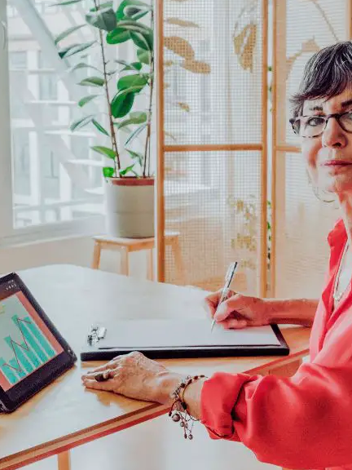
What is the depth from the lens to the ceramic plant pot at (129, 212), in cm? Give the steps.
Opposite edges: (129, 177), (129, 238)
Actual span parallel to the image plane ≈ 28.8 cm
Span in the image = 238 − 177 = 61 px
Focal length ≈ 800 px
Distance from the camera = focal length × actual span ÷ span in the image = 800 × 28.8 ÷ 61 = 377.7 cm
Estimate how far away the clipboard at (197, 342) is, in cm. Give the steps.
Opposite edges: (86, 341), (283, 336)
Actual span parallel to the image plane ≈ 34.2 cm
Span in the image = √((283 − 86)² + (341 − 336)²) = 197 px
Distance from the camera = focal length × actual span ÷ span in the image = 800 × 34.2 ÷ 197 = 138.9 cm
